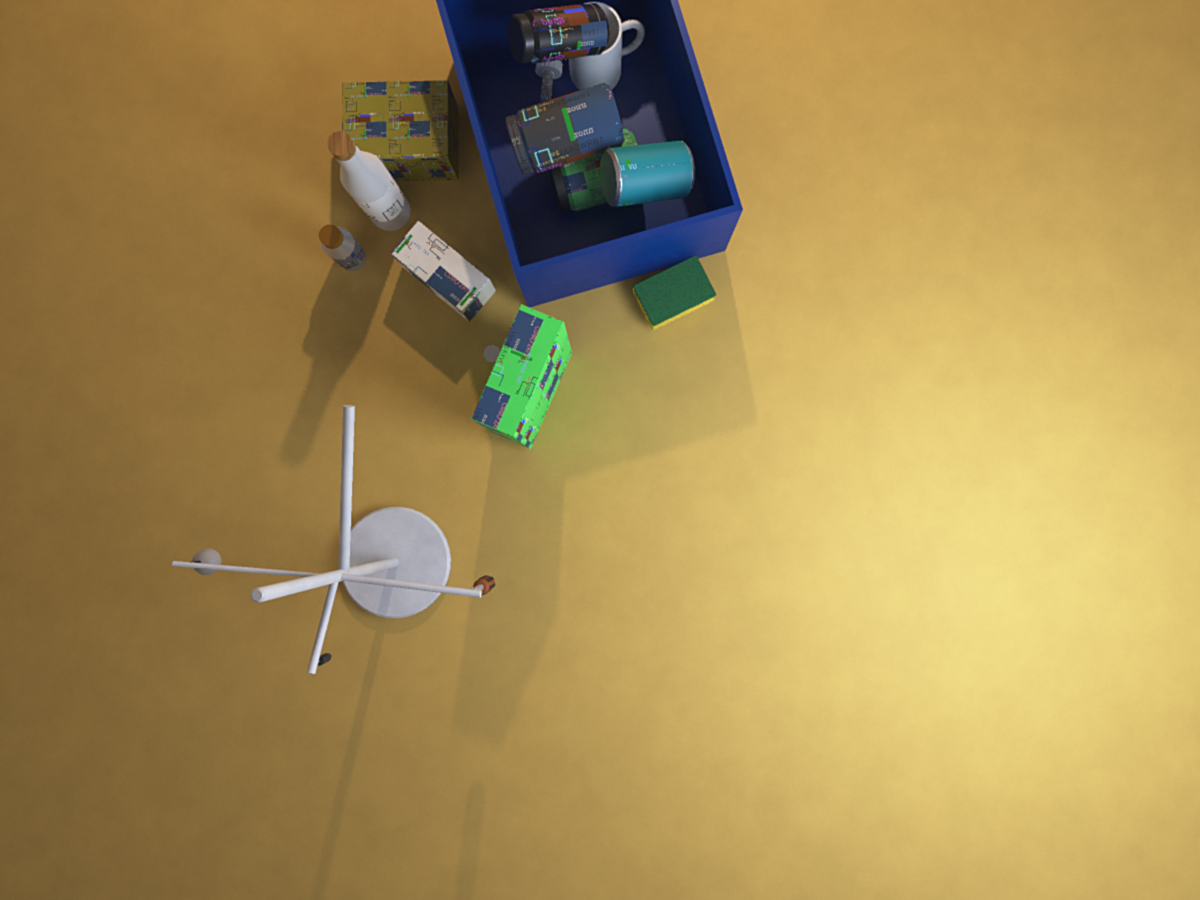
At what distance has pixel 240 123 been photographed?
4.123ft

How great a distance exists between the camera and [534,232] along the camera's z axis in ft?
4.050

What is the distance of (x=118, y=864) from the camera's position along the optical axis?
1.183 meters

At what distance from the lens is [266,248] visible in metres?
1.242

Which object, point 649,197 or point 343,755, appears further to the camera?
point 343,755

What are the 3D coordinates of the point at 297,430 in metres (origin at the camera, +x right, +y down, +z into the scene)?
(-0.440, -0.028, 1.222)

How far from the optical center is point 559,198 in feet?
3.823

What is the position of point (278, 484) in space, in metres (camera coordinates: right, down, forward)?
(-0.466, 0.050, 1.217)

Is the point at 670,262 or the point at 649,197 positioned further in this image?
the point at 670,262

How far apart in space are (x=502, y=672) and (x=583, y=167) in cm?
71.3

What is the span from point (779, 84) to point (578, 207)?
0.364m

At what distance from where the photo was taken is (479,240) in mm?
1238

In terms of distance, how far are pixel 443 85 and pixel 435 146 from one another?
88 millimetres

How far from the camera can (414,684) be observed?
119.4cm

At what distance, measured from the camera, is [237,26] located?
1.267 meters

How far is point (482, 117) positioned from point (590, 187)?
0.742 ft
